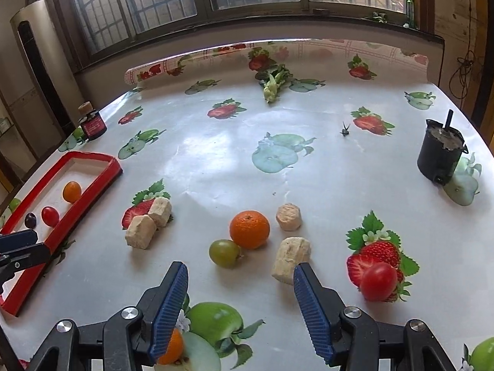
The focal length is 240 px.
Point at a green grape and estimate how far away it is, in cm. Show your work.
Position in the image: (225, 252)
Endpoints: (216, 264), (230, 240)
Size in the image = √((230 - 216)² + (264 - 240)²) = 28 px
Real size ≈ 2.5 cm
Depth = focal length · real size / size in the image = 240 · 2.5 / 28 = 21.4 cm
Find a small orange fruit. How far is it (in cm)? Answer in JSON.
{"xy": [176, 344], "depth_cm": 15.2}
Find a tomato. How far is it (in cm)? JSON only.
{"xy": [379, 280], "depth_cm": 14.9}
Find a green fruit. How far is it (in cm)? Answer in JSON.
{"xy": [214, 321], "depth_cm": 18.0}
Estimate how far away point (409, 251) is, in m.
0.182
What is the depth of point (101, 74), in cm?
153.8
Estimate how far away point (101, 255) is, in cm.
24.5
